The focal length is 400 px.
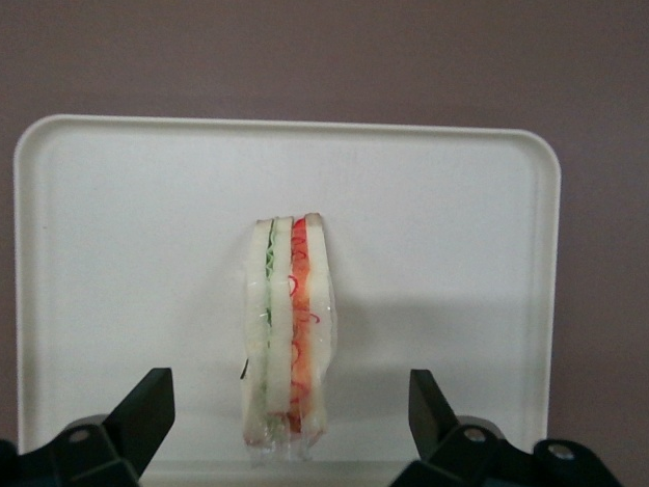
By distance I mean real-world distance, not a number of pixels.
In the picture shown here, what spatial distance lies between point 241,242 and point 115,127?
0.383 feet

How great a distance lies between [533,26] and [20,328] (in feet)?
1.366

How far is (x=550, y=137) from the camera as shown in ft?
0.947

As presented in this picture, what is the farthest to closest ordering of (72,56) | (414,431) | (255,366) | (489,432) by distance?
1. (72,56)
2. (255,366)
3. (414,431)
4. (489,432)

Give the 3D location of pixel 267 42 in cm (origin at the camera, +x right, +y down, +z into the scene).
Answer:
(-3.9, -13.9, 27.8)

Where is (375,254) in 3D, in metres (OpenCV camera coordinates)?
(0.036, 0.008, 0.287)

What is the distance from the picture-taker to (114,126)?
27.6 cm

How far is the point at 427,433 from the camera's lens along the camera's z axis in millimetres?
122

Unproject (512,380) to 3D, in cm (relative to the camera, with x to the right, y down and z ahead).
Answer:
(13.9, 10.1, 29.5)

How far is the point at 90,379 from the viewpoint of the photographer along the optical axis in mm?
283

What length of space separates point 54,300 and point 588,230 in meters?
0.385

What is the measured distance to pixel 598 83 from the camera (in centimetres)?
28.8

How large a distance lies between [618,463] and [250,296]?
0.999 ft

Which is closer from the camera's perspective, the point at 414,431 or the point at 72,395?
the point at 414,431

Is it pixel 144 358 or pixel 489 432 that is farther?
pixel 144 358

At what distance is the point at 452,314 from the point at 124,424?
0.763ft

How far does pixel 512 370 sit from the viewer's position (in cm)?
29.5

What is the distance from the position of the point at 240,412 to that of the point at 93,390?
105 millimetres

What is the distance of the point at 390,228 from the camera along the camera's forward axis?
0.286m

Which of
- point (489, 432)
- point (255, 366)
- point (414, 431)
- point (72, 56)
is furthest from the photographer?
point (72, 56)

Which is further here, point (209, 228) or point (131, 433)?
point (209, 228)

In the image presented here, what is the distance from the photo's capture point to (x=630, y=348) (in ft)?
0.976

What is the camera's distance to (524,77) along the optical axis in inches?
11.26
